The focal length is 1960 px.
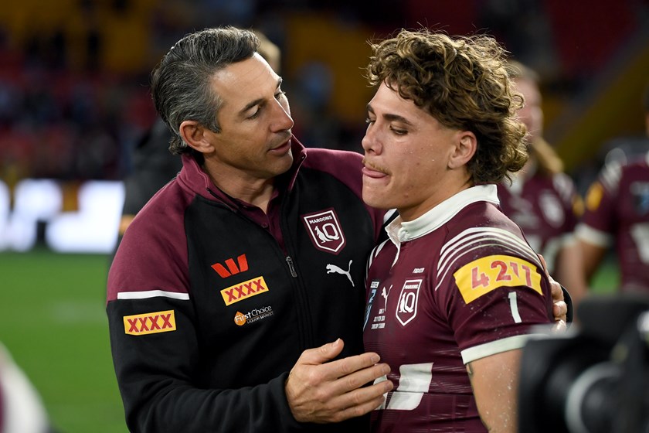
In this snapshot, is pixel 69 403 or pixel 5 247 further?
pixel 5 247

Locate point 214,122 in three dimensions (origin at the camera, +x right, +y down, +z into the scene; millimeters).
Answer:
(-337, -287, 5984)

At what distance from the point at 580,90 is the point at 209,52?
3465 centimetres

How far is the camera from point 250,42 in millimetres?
6109

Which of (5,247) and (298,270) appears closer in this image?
(298,270)

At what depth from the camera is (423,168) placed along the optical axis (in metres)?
5.33

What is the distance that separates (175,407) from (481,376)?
97 cm

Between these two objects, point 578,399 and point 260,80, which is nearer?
point 578,399

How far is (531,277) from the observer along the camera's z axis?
4715 mm

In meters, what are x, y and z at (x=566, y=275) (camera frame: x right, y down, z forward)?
(1.40, 0.34, 11.29)

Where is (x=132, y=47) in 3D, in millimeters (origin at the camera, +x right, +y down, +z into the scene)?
(-4051, -3562, 41281)

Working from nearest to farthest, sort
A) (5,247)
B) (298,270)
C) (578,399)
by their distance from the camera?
(578,399) → (298,270) → (5,247)

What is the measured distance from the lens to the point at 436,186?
17.7 ft

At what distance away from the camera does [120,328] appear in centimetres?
536

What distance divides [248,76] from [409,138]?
0.85 meters

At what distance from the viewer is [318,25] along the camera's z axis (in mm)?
42312

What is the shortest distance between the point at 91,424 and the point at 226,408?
834 cm

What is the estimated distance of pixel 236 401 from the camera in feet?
17.0

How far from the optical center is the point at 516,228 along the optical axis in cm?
508

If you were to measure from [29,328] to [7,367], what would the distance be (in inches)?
702

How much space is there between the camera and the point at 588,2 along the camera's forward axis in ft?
142

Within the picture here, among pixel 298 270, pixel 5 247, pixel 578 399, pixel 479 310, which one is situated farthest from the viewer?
pixel 5 247

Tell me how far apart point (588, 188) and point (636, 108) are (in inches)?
334
